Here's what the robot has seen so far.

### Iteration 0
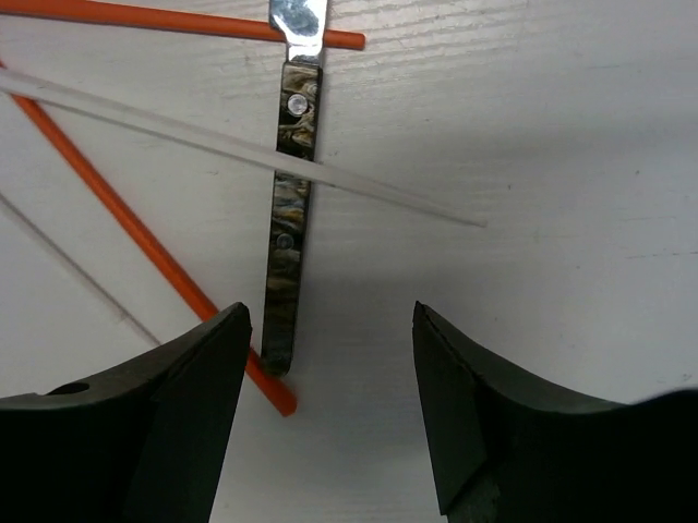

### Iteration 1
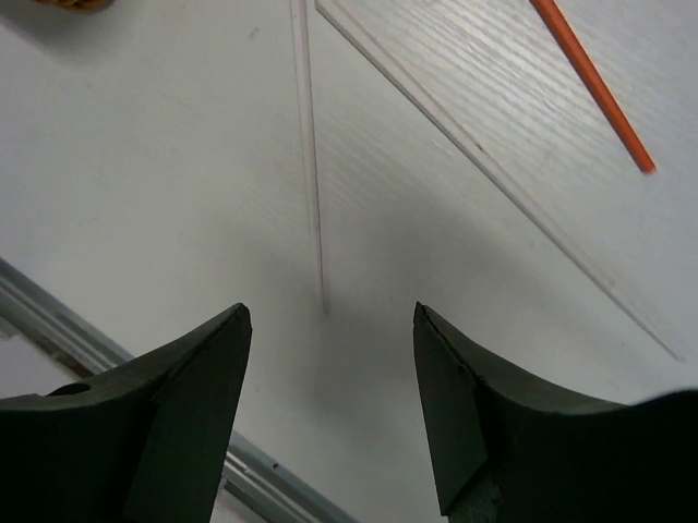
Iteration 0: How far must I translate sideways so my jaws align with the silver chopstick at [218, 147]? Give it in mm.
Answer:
Left: 40 mm.
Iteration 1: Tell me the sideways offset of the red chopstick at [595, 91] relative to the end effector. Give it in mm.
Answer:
Right: 107 mm.
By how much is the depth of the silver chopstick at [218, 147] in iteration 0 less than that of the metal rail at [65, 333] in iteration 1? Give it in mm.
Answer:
131 mm.
